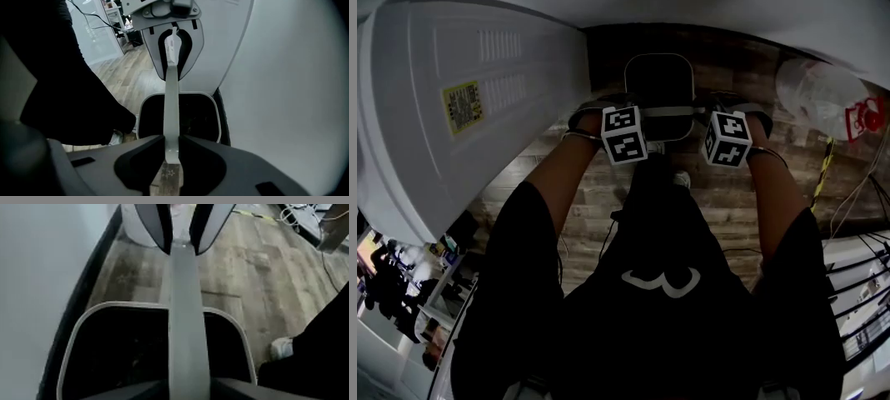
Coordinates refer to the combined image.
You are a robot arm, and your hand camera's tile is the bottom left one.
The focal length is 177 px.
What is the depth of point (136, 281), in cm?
65.9
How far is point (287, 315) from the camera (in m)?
0.69
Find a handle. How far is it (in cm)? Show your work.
Position in the image: (188, 334)
Opposite edges: (169, 354), (207, 354)
Apparent size = 207 - 169 = 38 px
True size: about 2.2 cm
Distance from the camera = focal length * true size / apparent size = 177 * 2.2 / 38 = 10.2 cm
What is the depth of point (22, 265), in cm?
25.0
